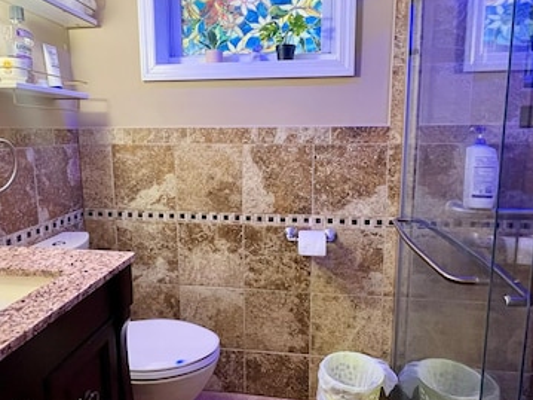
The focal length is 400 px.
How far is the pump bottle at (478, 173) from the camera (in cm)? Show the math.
Endpoints: (482, 127), (478, 209)
True size ≈ 24.6 cm
Size in the image = √((482 − 478)² + (209 − 127)²) = 82 px
Depth = focal length × true size ÷ size in the image = 400 × 24.6 ÷ 82 = 120.0 cm
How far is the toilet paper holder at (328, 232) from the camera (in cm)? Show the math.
Endpoints: (284, 234), (337, 234)
True size ≈ 22.4 cm
Size in the image = 337 − 284 = 53 px
Depth = focal length × true size ÷ size in the image = 400 × 22.4 ÷ 53 = 169.1 cm
